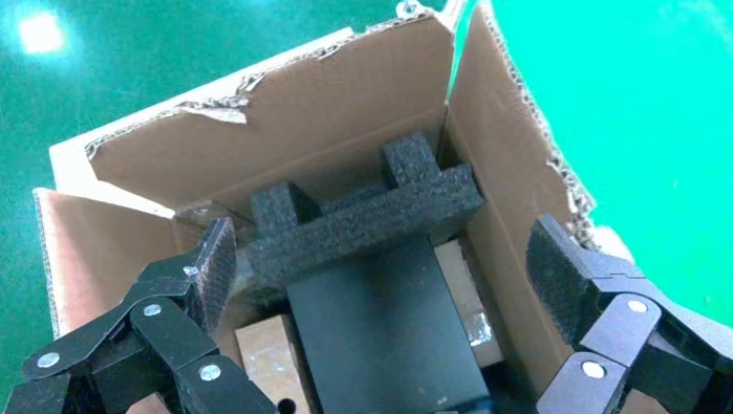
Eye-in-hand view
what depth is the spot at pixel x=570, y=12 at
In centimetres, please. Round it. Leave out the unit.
46

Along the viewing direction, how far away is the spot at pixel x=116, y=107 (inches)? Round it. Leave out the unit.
19

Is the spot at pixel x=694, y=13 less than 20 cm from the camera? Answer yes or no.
no

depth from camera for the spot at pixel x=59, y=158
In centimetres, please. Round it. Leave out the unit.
47

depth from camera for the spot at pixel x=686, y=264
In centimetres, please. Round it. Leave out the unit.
42

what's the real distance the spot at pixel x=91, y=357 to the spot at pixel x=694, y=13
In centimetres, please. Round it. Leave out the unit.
57

